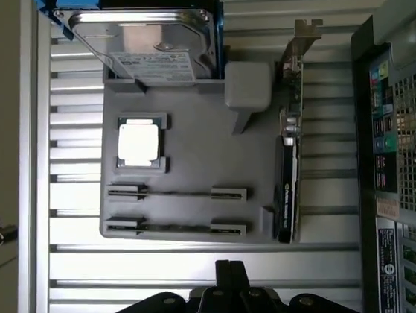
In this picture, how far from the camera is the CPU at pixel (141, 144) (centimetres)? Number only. 30.9
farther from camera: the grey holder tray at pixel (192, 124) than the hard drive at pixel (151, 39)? yes
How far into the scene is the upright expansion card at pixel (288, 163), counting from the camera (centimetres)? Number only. 24.1
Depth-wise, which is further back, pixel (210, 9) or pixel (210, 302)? pixel (210, 9)
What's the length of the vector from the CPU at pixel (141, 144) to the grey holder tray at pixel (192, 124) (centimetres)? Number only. 5.9
